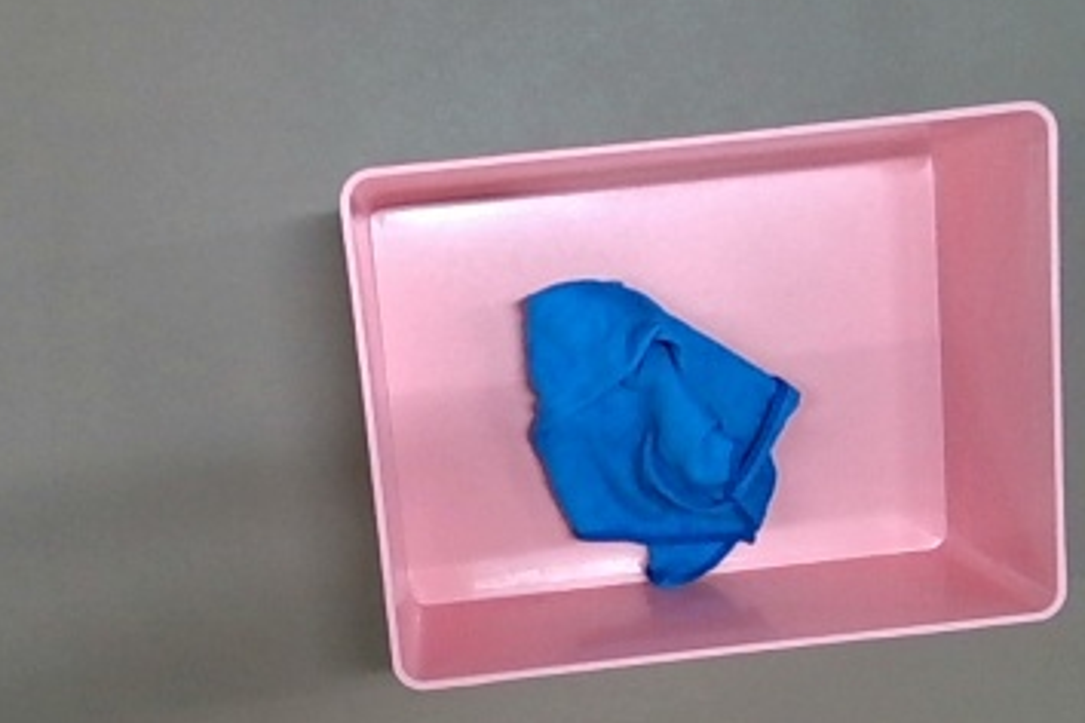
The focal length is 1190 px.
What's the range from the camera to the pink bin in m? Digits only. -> 0.623
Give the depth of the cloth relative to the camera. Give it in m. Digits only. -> 0.620
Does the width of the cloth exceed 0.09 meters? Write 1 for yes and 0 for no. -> 1
